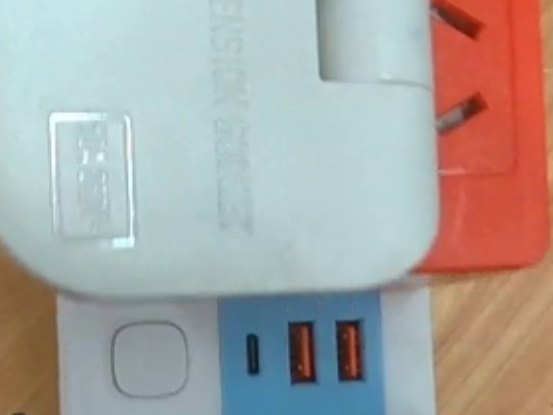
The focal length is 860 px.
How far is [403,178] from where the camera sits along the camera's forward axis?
10.4 cm

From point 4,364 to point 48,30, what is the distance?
122 mm

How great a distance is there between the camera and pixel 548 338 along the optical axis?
212 mm

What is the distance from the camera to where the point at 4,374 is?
197 mm

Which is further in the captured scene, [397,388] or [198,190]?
[397,388]

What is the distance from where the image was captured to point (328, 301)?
17.8cm

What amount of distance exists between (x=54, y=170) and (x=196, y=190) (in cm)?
1.6

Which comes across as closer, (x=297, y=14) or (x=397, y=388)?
(x=297, y=14)

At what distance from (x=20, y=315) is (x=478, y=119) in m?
0.122

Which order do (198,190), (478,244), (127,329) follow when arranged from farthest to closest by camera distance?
(127,329)
(478,244)
(198,190)

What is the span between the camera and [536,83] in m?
0.126

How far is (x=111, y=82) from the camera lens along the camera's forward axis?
9.6 cm

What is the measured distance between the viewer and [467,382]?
20.8cm

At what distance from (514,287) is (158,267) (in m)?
0.139

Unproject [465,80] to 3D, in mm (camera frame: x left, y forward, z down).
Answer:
(-27, 125, -18)

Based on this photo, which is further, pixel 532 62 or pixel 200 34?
pixel 532 62

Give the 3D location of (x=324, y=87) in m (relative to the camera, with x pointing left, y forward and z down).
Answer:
(-0.006, 0.103, -0.014)

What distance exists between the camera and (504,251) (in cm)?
12.1

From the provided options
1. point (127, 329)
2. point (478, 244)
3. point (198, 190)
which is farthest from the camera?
point (127, 329)

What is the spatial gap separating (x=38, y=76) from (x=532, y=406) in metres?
0.159

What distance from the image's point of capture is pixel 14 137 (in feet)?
0.305

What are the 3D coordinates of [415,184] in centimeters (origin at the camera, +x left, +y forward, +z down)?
(-1.7, 10.5, -0.2)

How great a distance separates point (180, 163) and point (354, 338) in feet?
0.300
